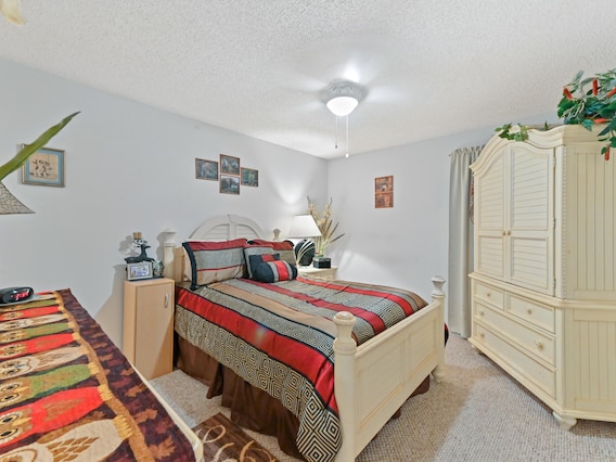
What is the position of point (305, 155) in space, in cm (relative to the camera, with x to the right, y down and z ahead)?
(-5, -114, 431)

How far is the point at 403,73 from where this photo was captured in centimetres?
209

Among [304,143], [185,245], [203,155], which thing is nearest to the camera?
[185,245]

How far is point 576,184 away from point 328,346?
1.91m

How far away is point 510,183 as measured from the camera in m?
2.37

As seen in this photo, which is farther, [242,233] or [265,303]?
[242,233]

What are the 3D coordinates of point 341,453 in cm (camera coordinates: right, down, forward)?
(15, 105, 136)

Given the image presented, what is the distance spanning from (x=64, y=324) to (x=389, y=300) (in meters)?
1.82

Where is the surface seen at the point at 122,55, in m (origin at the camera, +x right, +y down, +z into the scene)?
(-1.25, -1.17, 1.87)

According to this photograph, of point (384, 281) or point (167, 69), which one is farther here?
point (384, 281)

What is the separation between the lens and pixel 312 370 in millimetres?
1440

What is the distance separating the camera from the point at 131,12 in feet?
4.93

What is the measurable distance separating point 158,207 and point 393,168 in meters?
2.95

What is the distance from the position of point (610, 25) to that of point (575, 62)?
1.20ft

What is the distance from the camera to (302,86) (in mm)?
2267

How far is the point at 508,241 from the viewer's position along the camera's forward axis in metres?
2.41

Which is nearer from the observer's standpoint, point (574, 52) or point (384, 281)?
point (574, 52)

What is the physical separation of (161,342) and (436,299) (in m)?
2.33

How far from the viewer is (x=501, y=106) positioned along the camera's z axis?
2698mm

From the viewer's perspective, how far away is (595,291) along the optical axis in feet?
6.22

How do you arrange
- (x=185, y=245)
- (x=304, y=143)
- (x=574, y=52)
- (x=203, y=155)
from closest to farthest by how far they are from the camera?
1. (x=574, y=52)
2. (x=185, y=245)
3. (x=203, y=155)
4. (x=304, y=143)

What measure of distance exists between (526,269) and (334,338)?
1.68 meters

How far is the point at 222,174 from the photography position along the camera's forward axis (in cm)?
325
